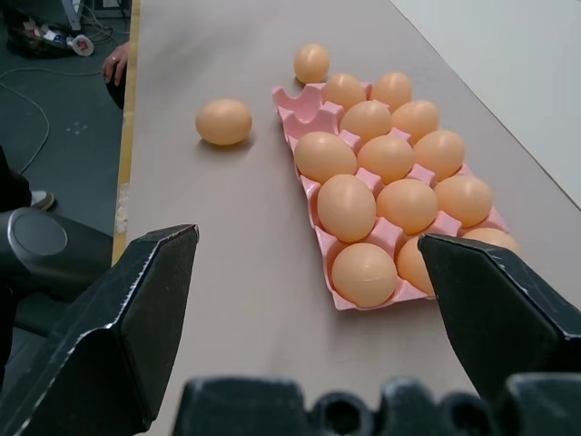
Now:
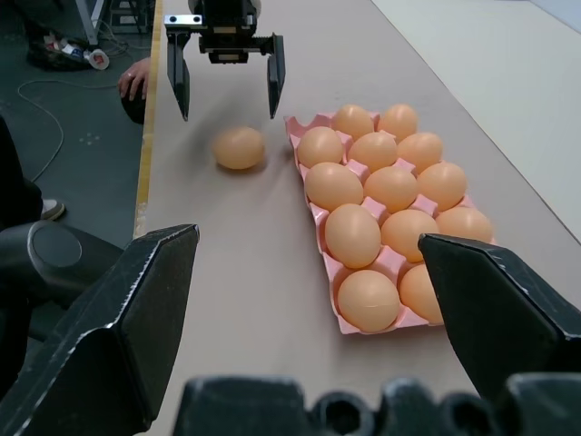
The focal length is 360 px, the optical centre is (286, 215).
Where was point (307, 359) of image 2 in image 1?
[301, 338]
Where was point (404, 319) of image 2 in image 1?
[402, 292]
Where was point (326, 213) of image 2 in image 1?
[318, 185]
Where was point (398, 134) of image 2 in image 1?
[392, 104]
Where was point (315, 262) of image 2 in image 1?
[307, 237]
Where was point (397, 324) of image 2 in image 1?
[394, 298]
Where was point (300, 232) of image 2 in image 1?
[292, 207]
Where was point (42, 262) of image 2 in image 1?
[25, 251]
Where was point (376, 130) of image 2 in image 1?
[368, 99]
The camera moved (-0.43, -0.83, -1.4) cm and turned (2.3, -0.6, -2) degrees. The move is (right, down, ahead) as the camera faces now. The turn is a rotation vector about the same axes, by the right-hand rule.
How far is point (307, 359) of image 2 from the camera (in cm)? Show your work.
Same point in image 1: (301, 338)
Lens distortion: small
With the camera's turn undone = (301, 338) rotated by (-2.3, 0.6, 2) degrees = (300, 355)
Parallax in x = 300 - 307 = -7 px, too small to triangulate
Depth by eye ≈ 23.1 cm
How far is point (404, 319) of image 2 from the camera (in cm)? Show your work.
Same point in image 1: (402, 292)
Lens distortion: small
With the camera's turn undone = (402, 292) rotated by (-2.3, 0.6, 2) degrees = (404, 312)
Parallax in y = 312 - 319 = -7 px, too small to triangulate
Depth by eye ≈ 22.5 cm
